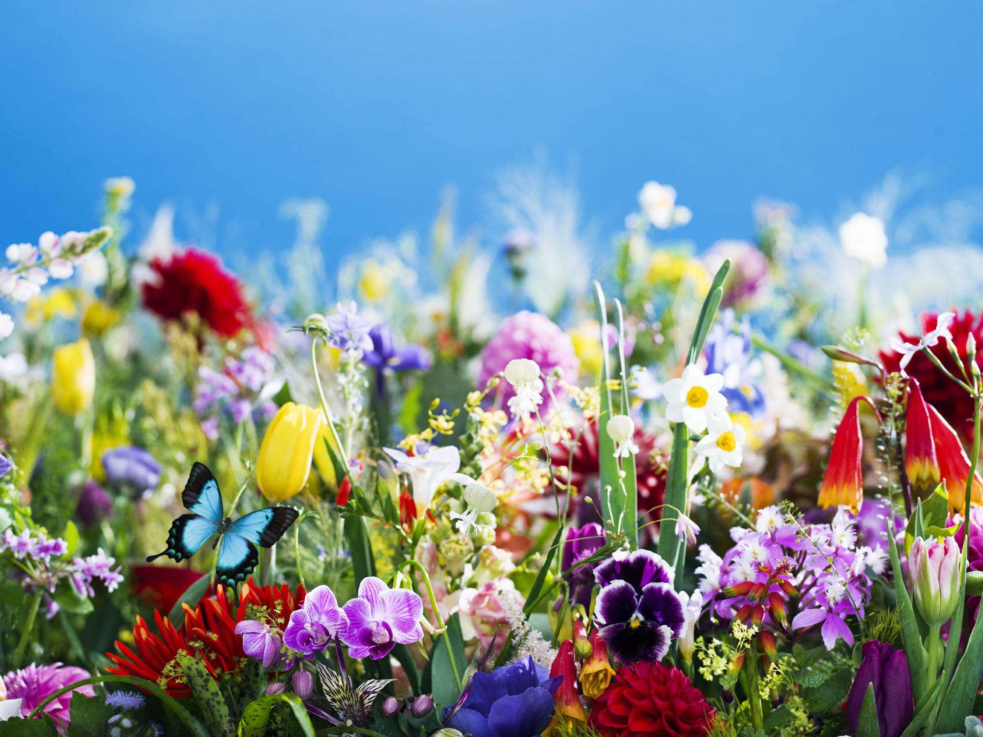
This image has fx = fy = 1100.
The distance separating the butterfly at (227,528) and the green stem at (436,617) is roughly 14 centimetres.
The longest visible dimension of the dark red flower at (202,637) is 13 centimetres.
